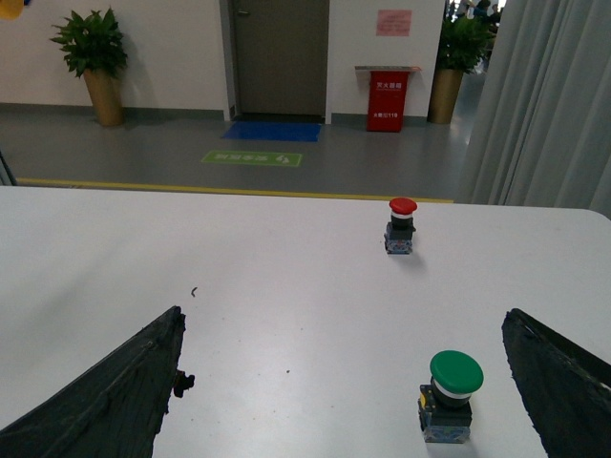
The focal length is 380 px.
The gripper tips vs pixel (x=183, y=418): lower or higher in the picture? Higher
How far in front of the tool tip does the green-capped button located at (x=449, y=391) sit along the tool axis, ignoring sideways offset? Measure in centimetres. 10.0
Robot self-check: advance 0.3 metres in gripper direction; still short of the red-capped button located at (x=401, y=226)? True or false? True
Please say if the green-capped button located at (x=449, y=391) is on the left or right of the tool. right
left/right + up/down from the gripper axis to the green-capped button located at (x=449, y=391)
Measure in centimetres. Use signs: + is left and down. -9.3, 16.2
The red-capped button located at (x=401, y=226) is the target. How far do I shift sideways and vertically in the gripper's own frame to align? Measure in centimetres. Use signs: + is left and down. -12.0, 18.1
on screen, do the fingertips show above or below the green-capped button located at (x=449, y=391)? Above
